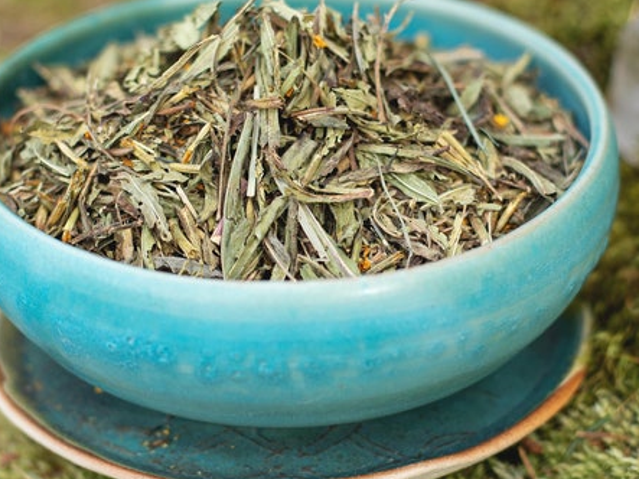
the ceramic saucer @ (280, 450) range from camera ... 282 millimetres
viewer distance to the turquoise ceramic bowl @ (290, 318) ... 248 millimetres
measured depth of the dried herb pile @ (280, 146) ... 277 millimetres
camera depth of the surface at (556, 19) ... 411 millimetres
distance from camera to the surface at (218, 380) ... 255 millimetres
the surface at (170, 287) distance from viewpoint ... 251 millimetres
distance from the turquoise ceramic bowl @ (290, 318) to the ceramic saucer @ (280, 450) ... 46 millimetres
